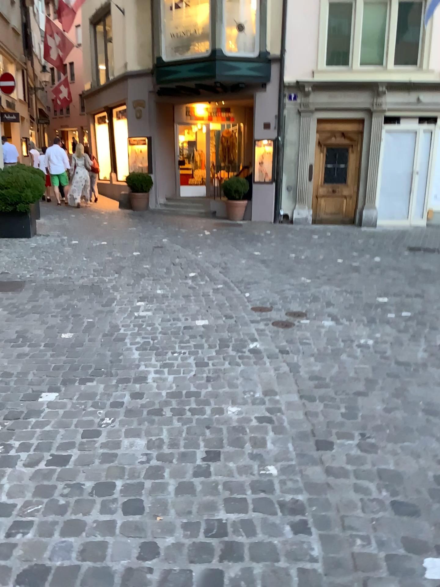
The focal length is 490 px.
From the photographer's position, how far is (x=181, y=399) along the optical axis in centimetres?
276

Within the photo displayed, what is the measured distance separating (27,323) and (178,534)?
8.88 ft

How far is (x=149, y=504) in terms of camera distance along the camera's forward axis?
6.22 ft

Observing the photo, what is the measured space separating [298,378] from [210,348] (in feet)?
2.43

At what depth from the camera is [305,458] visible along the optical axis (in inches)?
87.1

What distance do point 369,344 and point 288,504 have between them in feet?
6.33

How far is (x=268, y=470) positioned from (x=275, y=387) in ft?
2.78

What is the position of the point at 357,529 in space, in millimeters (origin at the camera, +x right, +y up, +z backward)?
(508, -890, -1785)

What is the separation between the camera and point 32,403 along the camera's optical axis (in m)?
2.66

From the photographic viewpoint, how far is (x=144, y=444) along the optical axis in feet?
7.50

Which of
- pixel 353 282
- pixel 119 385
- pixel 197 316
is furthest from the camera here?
pixel 353 282

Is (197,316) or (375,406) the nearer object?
(375,406)

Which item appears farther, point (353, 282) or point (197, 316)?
point (353, 282)

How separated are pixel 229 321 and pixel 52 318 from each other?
4.90 feet

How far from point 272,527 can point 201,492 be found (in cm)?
33

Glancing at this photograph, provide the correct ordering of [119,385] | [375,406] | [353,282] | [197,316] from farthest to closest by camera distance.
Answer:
[353,282] → [197,316] → [119,385] → [375,406]

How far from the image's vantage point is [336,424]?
252cm

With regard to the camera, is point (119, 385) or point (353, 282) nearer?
point (119, 385)

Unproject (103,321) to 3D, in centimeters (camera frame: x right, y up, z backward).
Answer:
(-98, -29, -411)

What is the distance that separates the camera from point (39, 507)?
73.6 inches

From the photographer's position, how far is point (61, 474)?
2061 millimetres

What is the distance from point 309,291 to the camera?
4.79 m

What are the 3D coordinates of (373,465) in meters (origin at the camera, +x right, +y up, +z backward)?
(0.69, -0.80, -2.18)
